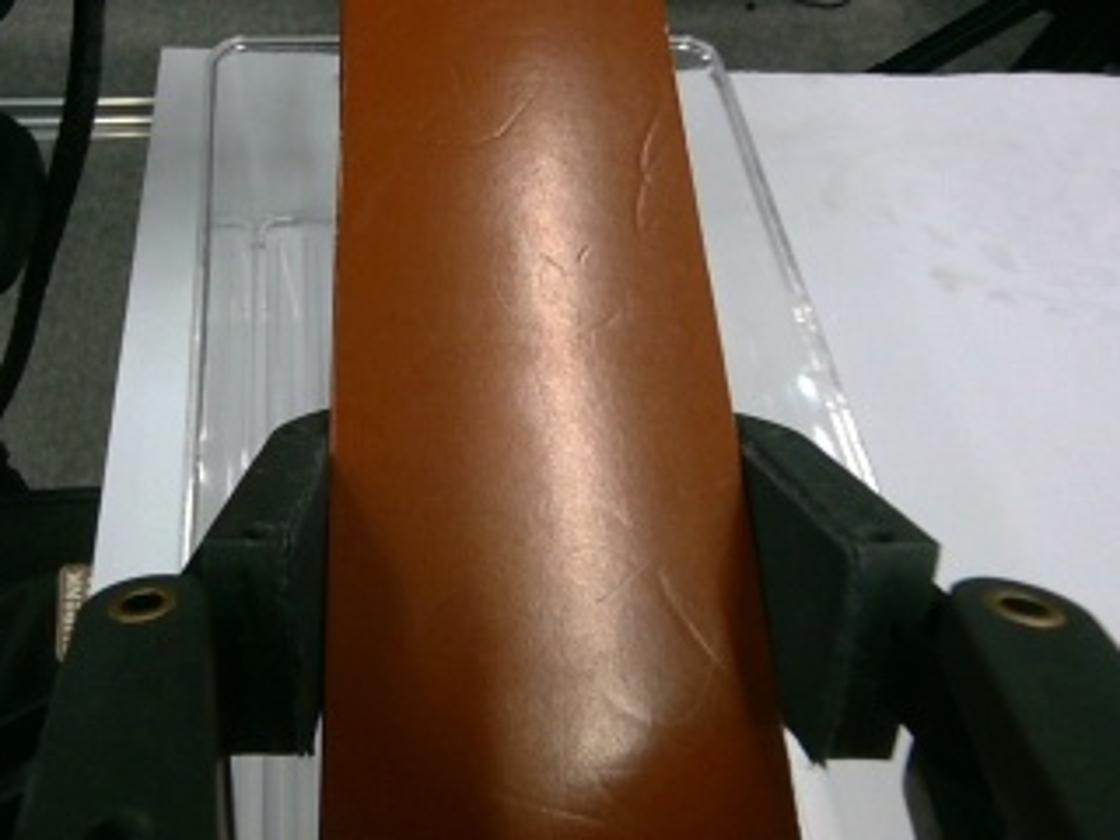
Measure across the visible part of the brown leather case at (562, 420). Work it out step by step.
Actual span ~ 4.7 cm
Edge pixels: (334, 420), (733, 420)
Apparent span = 733 - 334 = 399 px
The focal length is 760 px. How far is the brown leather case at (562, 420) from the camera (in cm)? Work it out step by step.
Depth = focal length * actual span / apparent span = 760 * 4.7 / 399 = 9.0 cm
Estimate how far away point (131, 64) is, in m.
1.21
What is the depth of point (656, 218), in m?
0.10
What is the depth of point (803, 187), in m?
0.32
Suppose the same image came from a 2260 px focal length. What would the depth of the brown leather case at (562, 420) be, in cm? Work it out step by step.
Depth = focal length * actual span / apparent span = 2260 * 4.7 / 399 = 26.6 cm
